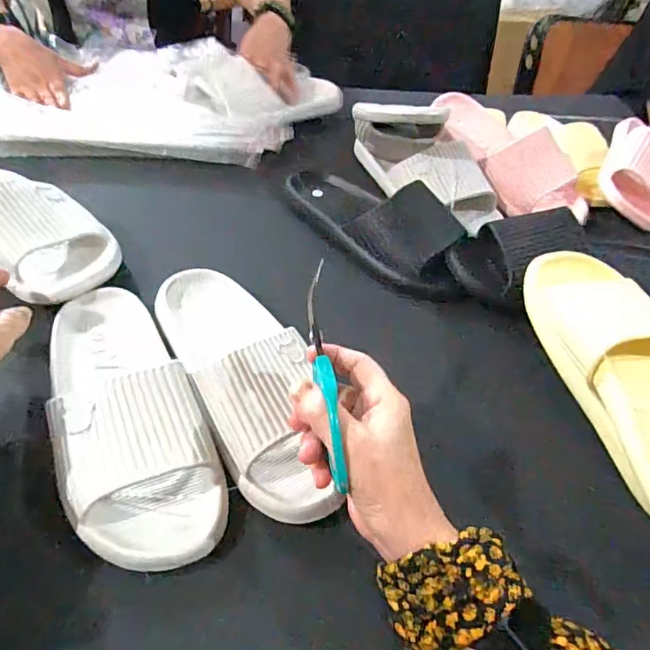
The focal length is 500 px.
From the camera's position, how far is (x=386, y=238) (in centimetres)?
56.0

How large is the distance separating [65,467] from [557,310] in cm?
40.8

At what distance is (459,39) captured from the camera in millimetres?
1226

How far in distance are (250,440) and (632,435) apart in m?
0.278

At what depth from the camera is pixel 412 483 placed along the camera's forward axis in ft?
0.982

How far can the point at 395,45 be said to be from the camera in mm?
1270

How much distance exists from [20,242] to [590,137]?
0.765 m

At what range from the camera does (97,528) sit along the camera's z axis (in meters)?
0.330

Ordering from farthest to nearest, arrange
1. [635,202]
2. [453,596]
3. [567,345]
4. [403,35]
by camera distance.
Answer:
[403,35], [635,202], [567,345], [453,596]

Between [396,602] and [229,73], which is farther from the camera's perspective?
[229,73]

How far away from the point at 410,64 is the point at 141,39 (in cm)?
64.8

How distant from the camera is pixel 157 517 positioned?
13.53 inches

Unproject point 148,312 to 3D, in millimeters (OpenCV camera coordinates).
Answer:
(-167, -12, 472)

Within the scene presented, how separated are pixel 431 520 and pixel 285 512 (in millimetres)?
106

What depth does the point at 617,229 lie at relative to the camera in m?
0.682

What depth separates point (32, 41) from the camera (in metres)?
0.771

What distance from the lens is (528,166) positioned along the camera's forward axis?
66.0 cm

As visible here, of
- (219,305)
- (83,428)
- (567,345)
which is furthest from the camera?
(219,305)

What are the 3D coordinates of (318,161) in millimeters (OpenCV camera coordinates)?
(-9, -233, 714)

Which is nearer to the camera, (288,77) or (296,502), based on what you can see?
(296,502)

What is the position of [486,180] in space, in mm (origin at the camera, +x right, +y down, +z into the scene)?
(210, -188, 652)

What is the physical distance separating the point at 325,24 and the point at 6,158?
91.5cm

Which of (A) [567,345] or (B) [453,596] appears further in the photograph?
(A) [567,345]
